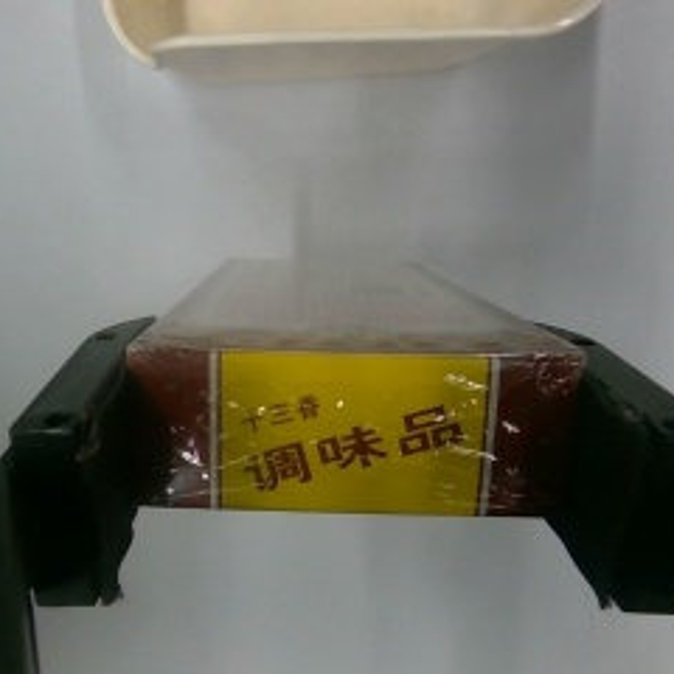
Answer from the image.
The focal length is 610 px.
The longest visible dimension of the yellow label is 0.034 m.
Measured in 3D, the distance from the box near (346, 391) to the yellow label near (352, 428) is 0.005 m.
